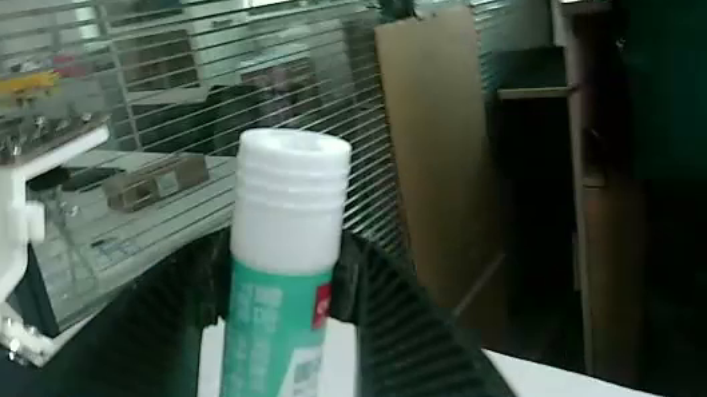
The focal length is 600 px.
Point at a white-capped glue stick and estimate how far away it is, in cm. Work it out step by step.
Position in the image: (286, 280)
Edge pixels: (228, 301), (328, 310)
Span in pixels = √((328 - 228)² + (310 - 301)²) = 100 px
Physical span ≈ 2.0 cm
Distance = focal length × physical span / span in pixels = 600 × 2.0 / 100 = 12.0 cm
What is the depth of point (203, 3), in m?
0.950
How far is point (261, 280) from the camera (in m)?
0.118
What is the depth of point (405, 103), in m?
1.269
